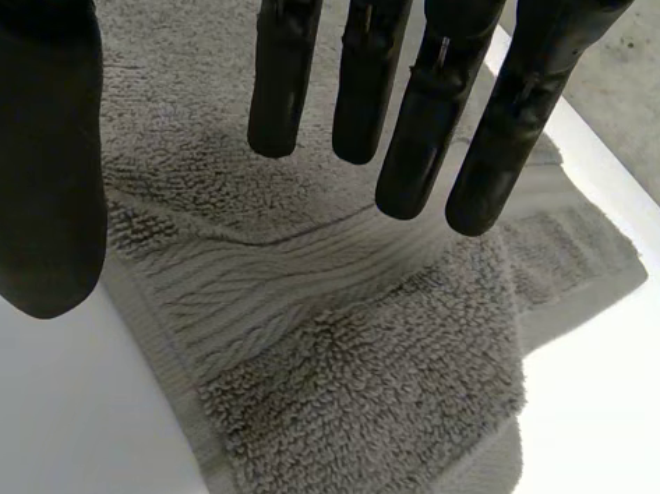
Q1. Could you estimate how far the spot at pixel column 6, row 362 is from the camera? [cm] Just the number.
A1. 16.3

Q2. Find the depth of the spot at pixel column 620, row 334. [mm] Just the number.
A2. 366

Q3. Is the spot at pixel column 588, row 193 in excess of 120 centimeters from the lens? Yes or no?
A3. no

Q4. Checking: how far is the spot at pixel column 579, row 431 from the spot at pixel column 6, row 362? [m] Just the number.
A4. 0.271

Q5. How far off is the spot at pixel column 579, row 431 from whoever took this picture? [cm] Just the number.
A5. 29.0

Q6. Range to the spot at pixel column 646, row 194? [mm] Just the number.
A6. 617

